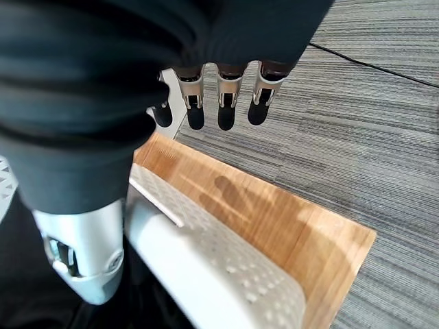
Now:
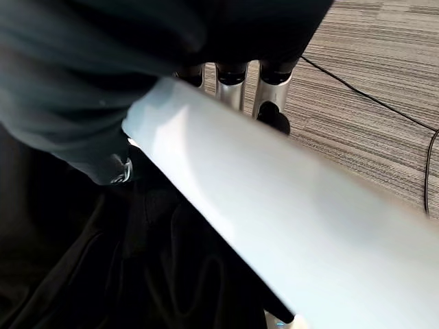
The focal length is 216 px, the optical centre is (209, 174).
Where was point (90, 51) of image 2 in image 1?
on the gripper
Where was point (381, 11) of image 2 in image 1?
out of view
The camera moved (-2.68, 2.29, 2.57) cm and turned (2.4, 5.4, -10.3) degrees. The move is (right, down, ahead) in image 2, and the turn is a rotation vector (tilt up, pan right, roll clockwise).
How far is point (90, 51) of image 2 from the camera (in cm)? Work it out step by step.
Same point in image 1: it moves with the camera, so can't triangulate
Estimated depth ≈ 4.4 cm
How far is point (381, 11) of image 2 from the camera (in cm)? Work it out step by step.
Same point in image 1: out of view, so can't triangulate
Estimated depth ≈ 62.3 cm
